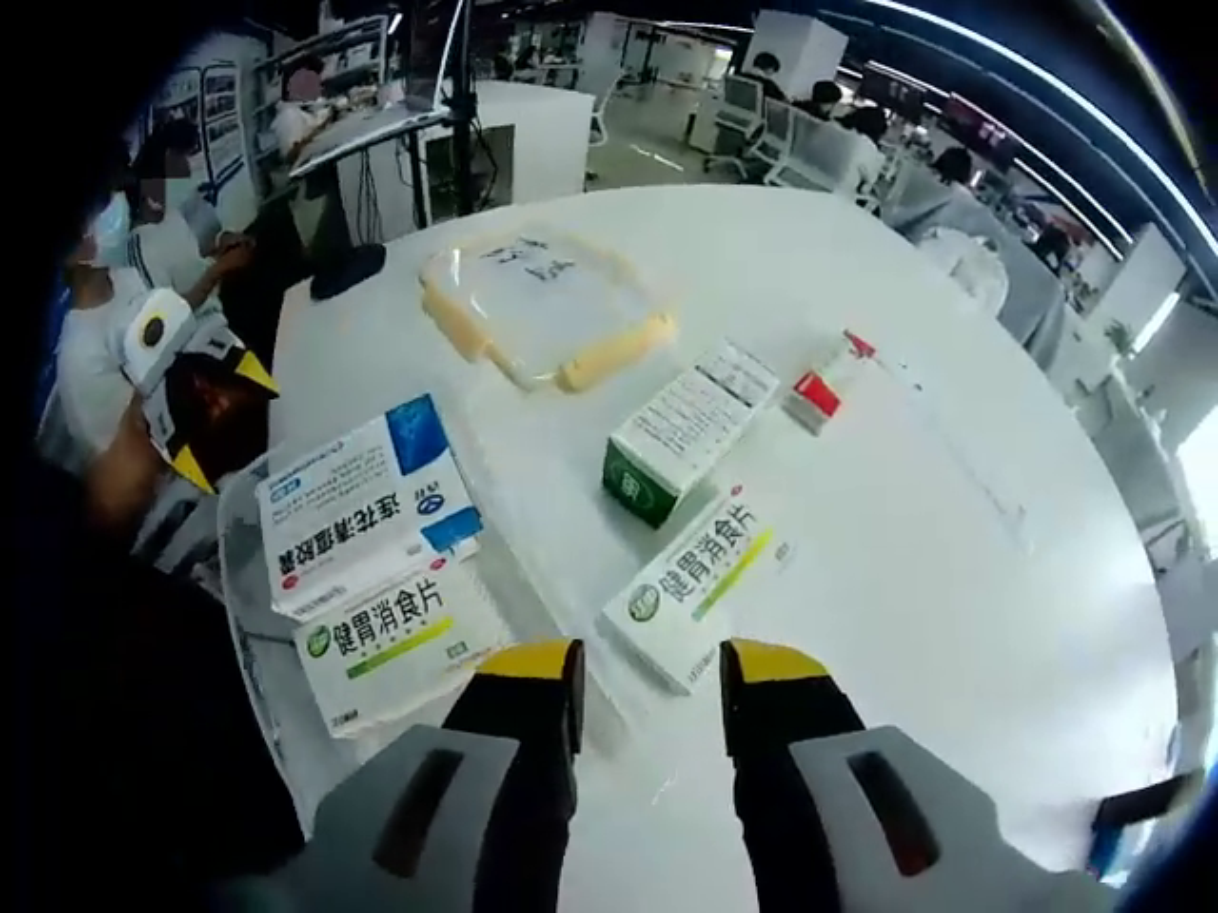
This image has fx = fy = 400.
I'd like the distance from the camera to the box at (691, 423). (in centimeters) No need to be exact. 22 cm
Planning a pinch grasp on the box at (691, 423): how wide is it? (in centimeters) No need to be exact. 5 cm
